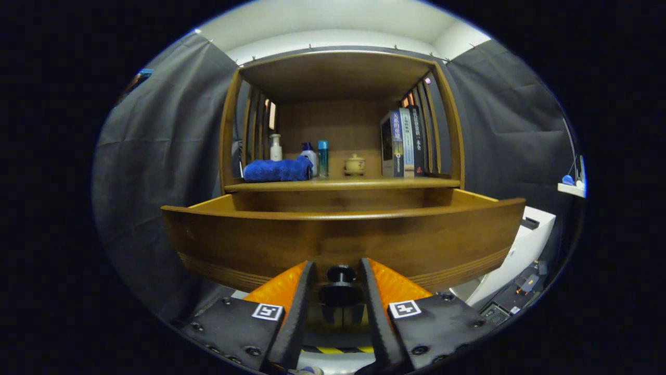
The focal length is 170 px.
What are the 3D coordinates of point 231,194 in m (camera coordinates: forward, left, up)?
(0.333, 0.245, -0.014)

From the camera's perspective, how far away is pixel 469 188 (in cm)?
93.7

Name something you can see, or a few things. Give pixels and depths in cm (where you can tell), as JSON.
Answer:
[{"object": "small lidded jar", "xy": [355, 164], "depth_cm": 61.9}, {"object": "countertop", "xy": [364, 183], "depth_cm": 32.9}, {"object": "white box", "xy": [520, 250]}, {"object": "white pump bottle", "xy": [276, 148], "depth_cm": 61.6}, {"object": "dark round knob", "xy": [341, 286], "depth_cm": 11.0}, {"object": "folded blue towel", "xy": [278, 170], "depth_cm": 41.8}]

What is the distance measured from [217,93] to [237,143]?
52.1 cm

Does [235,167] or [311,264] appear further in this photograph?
[235,167]

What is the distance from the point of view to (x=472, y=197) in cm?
23.8

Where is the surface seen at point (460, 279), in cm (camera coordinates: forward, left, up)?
(14.9, -17.2, -14.5)

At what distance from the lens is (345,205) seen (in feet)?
1.27

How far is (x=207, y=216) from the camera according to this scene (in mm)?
143

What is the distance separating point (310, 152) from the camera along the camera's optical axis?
0.63 meters

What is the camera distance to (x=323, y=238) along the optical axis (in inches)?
5.62

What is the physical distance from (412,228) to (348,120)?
66.5cm

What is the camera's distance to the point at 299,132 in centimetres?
69.8

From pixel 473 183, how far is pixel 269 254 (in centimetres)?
132.5

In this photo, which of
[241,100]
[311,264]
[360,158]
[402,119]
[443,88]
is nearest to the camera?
[311,264]

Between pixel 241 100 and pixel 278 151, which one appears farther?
pixel 241 100

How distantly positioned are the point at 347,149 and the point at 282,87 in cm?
40.2

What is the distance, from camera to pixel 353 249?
0.472 ft
